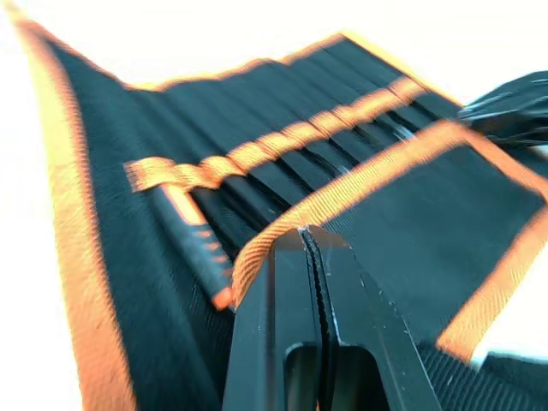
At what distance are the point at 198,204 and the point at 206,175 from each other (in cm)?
1.4

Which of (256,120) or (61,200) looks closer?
(61,200)

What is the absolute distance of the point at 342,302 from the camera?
0.206 feet

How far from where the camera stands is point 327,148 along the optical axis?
0.461 feet

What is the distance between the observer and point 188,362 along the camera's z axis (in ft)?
0.258

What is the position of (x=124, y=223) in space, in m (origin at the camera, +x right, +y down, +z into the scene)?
(-0.045, 0.005, 0.101)

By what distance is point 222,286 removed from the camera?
0.303ft

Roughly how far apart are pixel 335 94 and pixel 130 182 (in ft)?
0.366

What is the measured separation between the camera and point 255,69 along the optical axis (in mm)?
179

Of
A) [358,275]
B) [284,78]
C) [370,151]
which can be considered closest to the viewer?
[358,275]

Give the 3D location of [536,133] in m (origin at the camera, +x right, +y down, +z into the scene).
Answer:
(0.112, -0.031, 0.140)

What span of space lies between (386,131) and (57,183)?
0.134 metres

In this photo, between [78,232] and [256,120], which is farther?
[256,120]

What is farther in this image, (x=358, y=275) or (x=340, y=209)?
(x=340, y=209)

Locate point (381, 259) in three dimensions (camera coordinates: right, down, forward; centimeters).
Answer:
(3.5, 1.8, 10.9)

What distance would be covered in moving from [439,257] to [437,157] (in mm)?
54

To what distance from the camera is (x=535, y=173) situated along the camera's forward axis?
0.146 m

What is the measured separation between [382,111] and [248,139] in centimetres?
7.4

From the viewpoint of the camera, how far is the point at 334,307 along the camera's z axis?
0.201 feet

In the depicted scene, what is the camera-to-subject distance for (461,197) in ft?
0.442

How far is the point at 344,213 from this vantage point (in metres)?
0.118

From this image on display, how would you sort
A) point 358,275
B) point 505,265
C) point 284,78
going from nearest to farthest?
point 358,275, point 505,265, point 284,78

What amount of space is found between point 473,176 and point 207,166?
112mm
